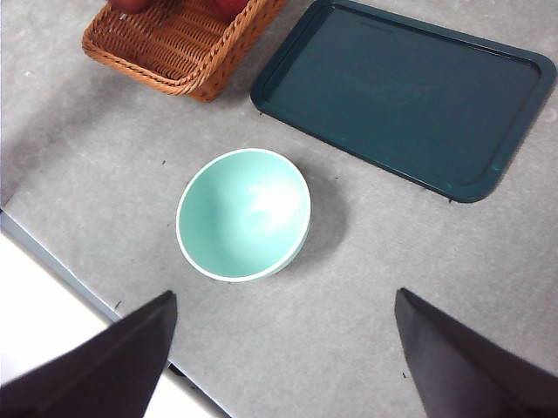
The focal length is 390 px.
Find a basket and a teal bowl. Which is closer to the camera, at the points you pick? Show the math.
Basket: pixel (180, 39), depth ≈ 49.5 cm
Teal bowl: pixel (244, 213), depth ≈ 38.6 cm
Comparison: 38.6 < 49.5
Closer: teal bowl
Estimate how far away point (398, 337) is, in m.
0.316
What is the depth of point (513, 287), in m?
0.307
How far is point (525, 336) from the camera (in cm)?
29.3
